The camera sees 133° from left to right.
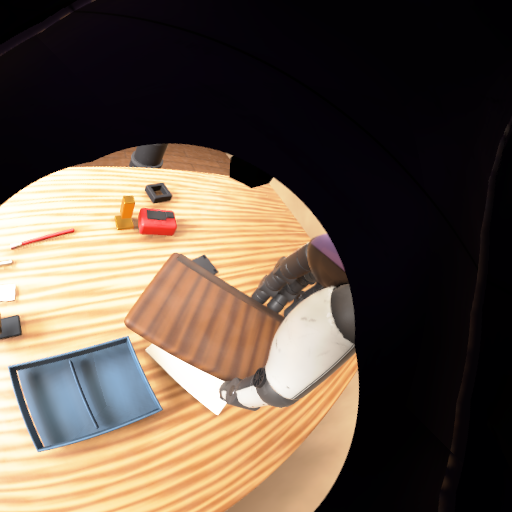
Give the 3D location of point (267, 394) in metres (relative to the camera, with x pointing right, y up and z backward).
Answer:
(0.008, -0.100, -0.138)

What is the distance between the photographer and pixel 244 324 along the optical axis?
286mm

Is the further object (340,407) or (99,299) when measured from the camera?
(340,407)

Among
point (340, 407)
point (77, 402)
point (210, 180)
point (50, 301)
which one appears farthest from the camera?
point (340, 407)

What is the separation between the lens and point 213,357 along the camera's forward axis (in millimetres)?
234

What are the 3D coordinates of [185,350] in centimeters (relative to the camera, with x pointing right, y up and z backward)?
(-7.8, -10.5, -22.2)

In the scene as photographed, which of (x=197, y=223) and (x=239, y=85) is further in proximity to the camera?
(x=197, y=223)

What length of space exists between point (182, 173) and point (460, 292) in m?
0.804

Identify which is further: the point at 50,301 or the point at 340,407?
the point at 340,407

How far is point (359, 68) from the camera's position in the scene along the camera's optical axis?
0.088 feet

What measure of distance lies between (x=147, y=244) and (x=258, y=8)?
0.516 metres

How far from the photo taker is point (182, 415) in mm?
299

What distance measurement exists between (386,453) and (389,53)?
6.6 centimetres

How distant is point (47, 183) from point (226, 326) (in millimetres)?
585

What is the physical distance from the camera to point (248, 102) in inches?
0.83

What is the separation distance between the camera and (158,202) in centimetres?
56.4

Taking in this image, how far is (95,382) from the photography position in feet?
0.808

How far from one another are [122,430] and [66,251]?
353mm

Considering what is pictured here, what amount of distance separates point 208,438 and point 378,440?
426mm

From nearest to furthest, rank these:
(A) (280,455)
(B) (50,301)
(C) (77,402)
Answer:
(C) (77,402) < (B) (50,301) < (A) (280,455)

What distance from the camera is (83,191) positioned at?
433mm

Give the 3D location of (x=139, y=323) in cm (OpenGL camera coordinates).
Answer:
(-12.7, -7.3, -21.0)

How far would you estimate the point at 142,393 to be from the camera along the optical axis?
0.283m
